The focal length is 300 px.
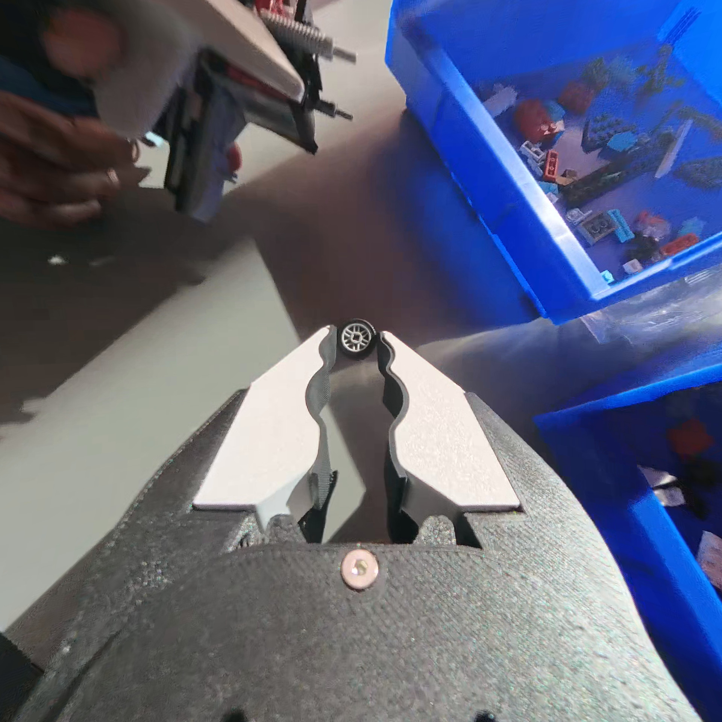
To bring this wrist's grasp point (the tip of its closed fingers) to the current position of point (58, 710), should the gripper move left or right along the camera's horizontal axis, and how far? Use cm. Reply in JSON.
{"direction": "left", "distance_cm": 3.8}

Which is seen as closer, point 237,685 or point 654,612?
point 237,685

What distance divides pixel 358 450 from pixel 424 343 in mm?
73

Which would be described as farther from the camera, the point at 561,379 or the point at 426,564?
the point at 561,379

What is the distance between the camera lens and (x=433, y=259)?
19.6 cm

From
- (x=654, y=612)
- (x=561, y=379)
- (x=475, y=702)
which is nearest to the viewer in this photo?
(x=475, y=702)

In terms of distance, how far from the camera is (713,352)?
0.130 meters

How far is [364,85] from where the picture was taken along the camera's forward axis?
0.740ft

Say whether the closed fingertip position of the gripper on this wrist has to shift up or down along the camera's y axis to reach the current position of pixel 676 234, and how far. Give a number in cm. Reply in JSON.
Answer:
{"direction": "up", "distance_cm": 7.5}

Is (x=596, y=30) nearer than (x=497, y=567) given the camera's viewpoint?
No

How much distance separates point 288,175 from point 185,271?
3.62 inches

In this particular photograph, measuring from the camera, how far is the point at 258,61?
109 millimetres

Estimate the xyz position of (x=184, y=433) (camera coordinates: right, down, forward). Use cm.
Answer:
(-9.0, 3.7, 15.4)

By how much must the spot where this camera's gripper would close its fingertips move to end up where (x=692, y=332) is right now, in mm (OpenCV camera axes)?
(216, -4, 44)

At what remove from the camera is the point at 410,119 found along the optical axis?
0.223m

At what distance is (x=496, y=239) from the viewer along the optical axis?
200 mm

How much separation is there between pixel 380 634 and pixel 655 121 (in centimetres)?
38.1

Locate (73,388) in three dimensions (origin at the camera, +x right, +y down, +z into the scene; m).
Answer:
(-0.145, 0.014, 0.153)

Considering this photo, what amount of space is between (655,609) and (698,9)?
43.6cm

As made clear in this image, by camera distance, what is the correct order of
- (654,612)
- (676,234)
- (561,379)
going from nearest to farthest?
(654,612) → (561,379) → (676,234)

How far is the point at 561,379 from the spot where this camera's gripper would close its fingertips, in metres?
0.129

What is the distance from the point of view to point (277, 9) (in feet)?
0.393

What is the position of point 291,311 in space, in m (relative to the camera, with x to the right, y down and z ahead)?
(-0.040, -0.029, 0.176)

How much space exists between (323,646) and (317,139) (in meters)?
0.256

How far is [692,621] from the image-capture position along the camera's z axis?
111 mm

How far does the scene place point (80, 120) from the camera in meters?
0.134

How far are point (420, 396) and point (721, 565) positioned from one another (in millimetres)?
206
